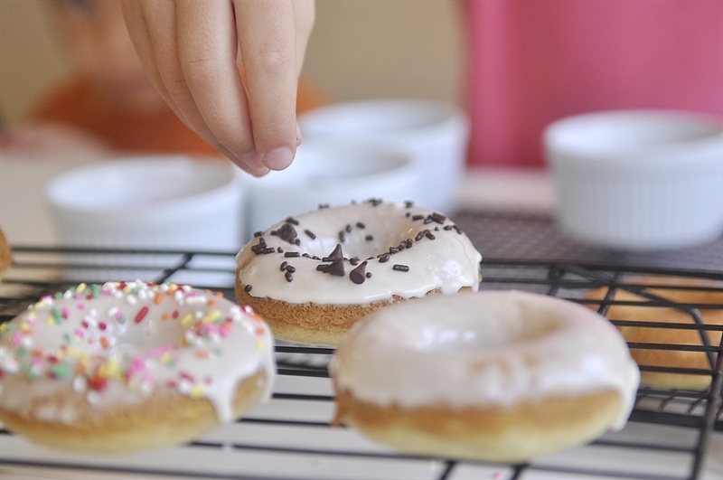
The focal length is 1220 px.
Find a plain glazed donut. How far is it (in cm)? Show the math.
Pixel: (484, 375)
Endpoints: (333, 378), (636, 375)
Span in pixels = sqrt((636 - 333)**2 + (378 - 375)**2) = 303 px
Real span ~ 8.0 cm
Distance from the camera = focal length * real span / span in pixels = 1220 * 8.0 / 303 = 32.2 cm
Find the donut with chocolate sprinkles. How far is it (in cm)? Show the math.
Pixel: (351, 267)
Endpoints: (235, 288), (470, 243)
Span in pixels = sqrt((470 - 235)**2 + (288 - 243)**2) = 239 px
Real span ~ 7.7 cm
Distance from the camera = focal length * real span / span in pixels = 1220 * 7.7 / 239 = 39.3 cm
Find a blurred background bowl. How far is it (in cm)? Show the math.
Pixel: (149, 208)
Endpoints: (51, 211), (243, 204)
Span in pixels = sqrt((243 - 51)**2 + (211 - 204)**2) = 192 px
Real span ~ 8.7 cm
Distance from the camera = focal length * real span / span in pixels = 1220 * 8.7 / 192 = 55.3 cm
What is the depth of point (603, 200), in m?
0.549
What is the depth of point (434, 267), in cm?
39.1
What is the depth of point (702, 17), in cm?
65.1
